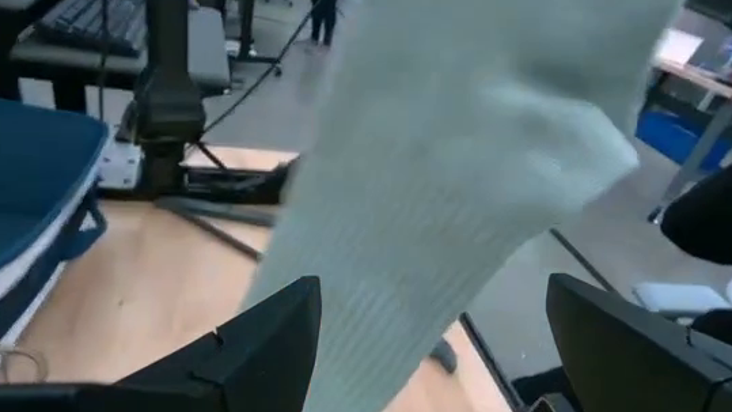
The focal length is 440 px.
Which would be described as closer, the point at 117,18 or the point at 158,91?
the point at 158,91

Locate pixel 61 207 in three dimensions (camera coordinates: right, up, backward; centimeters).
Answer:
(-25.5, -0.1, -38.2)

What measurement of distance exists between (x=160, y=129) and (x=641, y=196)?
395.9cm

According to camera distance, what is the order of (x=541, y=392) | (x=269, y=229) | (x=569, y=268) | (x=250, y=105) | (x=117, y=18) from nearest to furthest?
1. (x=269, y=229)
2. (x=541, y=392)
3. (x=117, y=18)
4. (x=569, y=268)
5. (x=250, y=105)

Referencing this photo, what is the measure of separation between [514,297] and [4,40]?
6.404ft

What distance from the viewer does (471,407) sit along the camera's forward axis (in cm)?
45.3

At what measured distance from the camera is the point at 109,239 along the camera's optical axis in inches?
21.32

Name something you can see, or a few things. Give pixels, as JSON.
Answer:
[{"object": "hanging cloth", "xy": [469, 167]}]

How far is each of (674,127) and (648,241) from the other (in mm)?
974

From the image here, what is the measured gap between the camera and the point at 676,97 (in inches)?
130.07

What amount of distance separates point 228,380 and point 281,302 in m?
0.028

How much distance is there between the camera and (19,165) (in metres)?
0.508

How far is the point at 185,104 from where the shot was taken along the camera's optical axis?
1.881 ft

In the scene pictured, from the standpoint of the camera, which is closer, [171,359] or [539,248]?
[171,359]

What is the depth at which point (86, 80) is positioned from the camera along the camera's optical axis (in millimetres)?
825

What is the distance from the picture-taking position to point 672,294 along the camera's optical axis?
0.991 metres

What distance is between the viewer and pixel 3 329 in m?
0.361

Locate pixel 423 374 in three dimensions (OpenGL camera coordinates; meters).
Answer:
(0.063, -0.185, -0.476)
